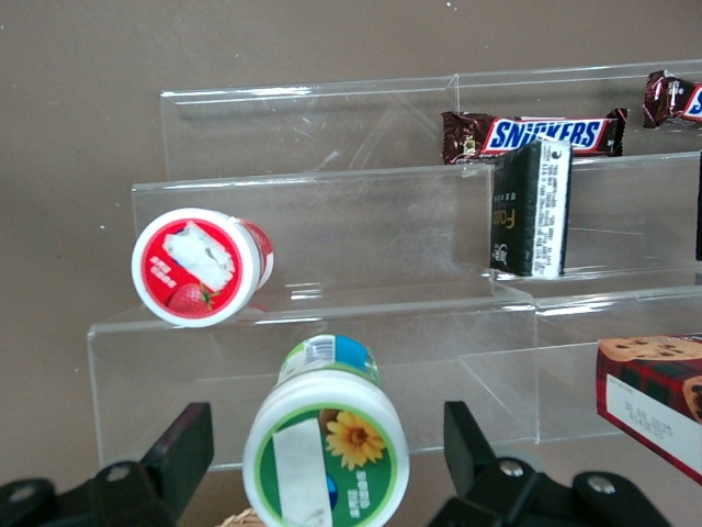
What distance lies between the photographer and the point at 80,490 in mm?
98

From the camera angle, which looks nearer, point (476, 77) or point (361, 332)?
point (361, 332)

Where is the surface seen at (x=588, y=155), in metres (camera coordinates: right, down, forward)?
(0.180, -0.085, 0.326)

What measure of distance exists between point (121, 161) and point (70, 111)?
5.7 cm

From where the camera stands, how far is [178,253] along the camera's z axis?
0.19m

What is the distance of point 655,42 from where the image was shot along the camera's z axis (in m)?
0.37

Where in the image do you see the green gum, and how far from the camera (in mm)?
(328, 445), 133 mm

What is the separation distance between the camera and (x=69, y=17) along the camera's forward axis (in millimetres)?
341

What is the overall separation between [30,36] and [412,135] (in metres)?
0.32

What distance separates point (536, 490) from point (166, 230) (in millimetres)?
169

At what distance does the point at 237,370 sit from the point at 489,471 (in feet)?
0.50

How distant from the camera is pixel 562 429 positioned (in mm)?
229

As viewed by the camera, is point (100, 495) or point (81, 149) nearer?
point (100, 495)

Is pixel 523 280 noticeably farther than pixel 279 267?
No

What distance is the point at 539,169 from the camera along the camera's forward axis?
0.22 meters

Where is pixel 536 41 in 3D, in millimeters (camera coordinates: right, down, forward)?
(157, -193, 363)

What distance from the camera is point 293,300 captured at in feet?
0.93

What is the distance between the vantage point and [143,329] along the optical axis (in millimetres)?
212
